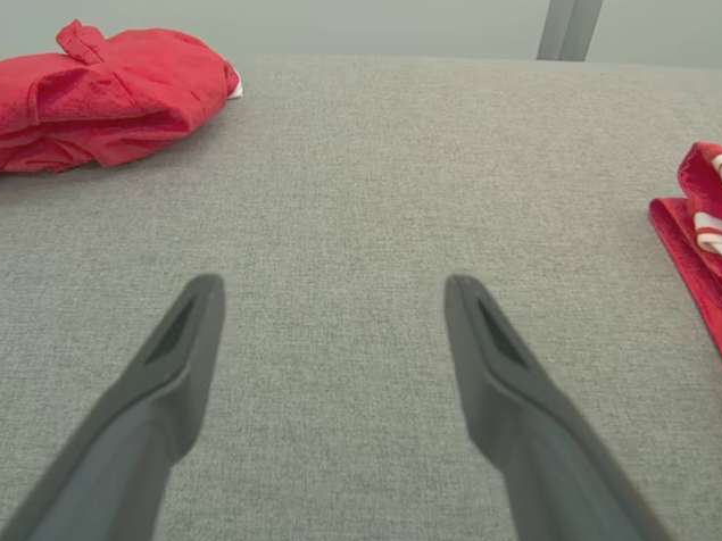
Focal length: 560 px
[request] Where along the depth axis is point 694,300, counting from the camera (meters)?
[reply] 0.265 meters
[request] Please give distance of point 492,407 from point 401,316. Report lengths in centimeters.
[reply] 16.2 centimeters
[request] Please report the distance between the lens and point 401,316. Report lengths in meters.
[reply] 0.248 meters
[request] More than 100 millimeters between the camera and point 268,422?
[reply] yes
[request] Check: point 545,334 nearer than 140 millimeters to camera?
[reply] no
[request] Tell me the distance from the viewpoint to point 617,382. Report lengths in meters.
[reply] 0.234 meters
